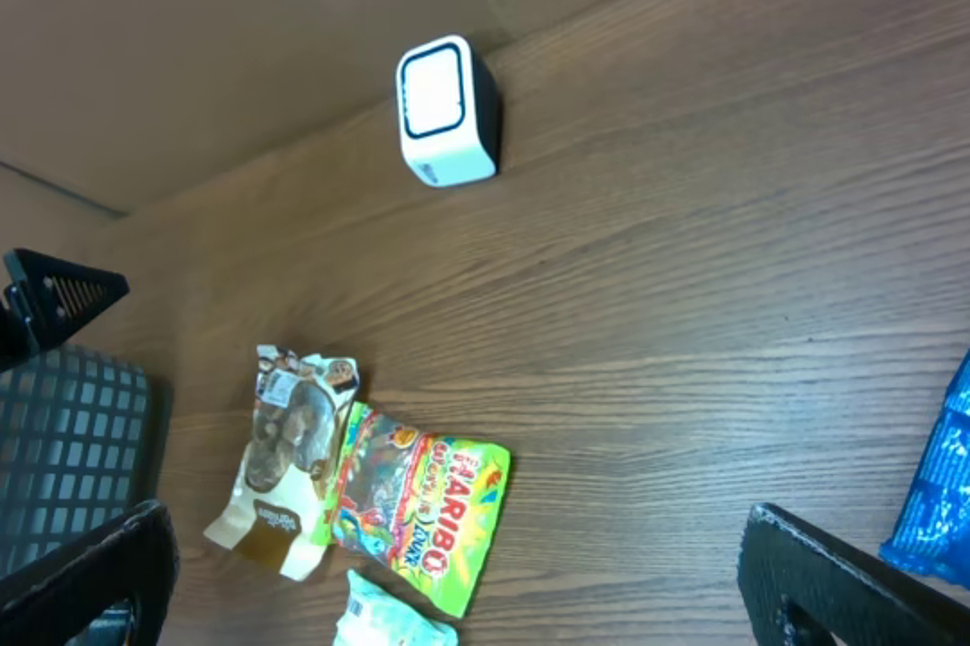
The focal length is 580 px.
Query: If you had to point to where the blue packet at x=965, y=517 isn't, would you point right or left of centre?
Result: left
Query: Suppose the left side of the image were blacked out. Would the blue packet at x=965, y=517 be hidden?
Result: no
